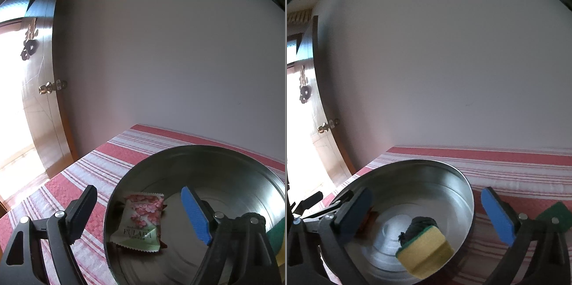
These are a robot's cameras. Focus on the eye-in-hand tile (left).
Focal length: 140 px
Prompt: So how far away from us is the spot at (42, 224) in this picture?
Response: 5.5 cm

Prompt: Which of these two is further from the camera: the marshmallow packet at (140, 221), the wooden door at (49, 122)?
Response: the wooden door

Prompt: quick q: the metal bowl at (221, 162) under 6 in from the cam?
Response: no

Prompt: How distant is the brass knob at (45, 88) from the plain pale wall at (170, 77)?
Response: 57.9 cm

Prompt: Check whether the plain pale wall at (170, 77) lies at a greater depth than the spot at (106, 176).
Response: yes

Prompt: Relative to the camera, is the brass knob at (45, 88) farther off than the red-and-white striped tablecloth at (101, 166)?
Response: yes

